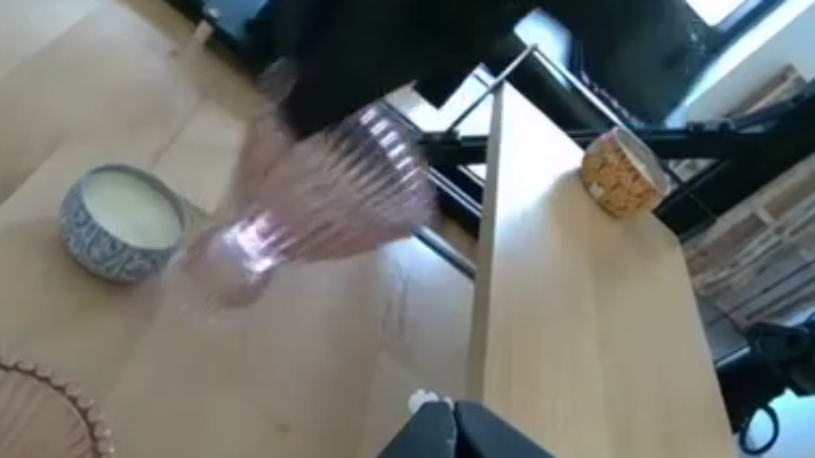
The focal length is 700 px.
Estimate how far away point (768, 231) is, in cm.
352.3
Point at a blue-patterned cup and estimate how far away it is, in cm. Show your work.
Location: (121, 207)
Edge pixels: (72, 191), (170, 256)
Apparent size = √((170 - 72)² + (256 - 191)²) = 118 px
Actual size ≈ 5.7 cm
Depth = focal length · actual size / apparent size = 700 · 5.7 / 118 = 33.8 cm
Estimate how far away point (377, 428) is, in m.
0.44
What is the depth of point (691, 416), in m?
0.38
